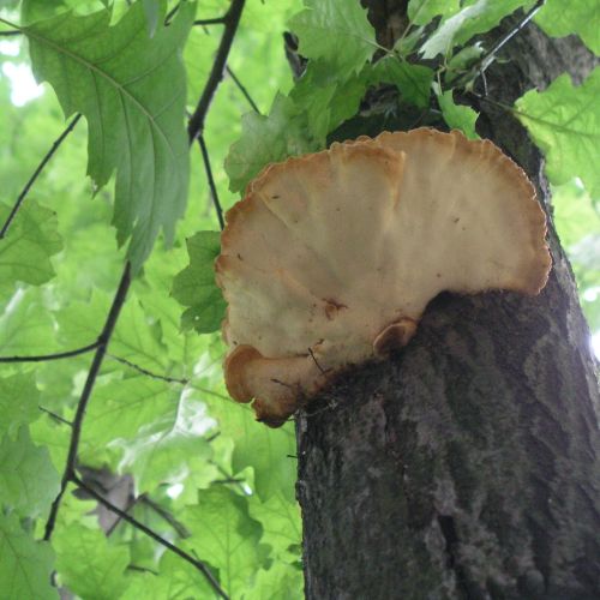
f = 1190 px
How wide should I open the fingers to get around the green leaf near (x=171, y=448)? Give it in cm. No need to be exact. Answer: Something like 10 cm.
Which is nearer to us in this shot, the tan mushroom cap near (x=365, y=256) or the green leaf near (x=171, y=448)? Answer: The tan mushroom cap is the nearer one.
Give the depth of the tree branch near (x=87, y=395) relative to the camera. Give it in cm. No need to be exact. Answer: The camera is 115 cm from the tree branch near (x=87, y=395).
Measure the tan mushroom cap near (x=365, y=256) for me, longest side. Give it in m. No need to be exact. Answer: That's around 0.25 m.
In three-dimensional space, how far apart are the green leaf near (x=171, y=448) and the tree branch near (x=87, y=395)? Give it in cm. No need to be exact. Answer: Approximately 10 cm.
